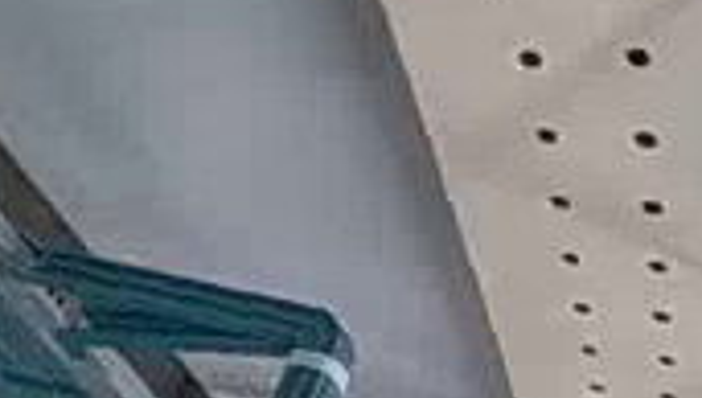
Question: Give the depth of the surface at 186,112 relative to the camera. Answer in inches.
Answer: approx. 14.8 inches

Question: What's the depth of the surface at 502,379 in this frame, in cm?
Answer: approx. 45.0 centimeters

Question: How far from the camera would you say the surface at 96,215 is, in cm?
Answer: approx. 47.9 centimeters

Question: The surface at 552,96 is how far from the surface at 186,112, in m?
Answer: approx. 0.172 meters

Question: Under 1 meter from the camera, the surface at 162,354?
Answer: yes

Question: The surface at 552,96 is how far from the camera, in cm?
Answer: approx. 25.8 centimeters

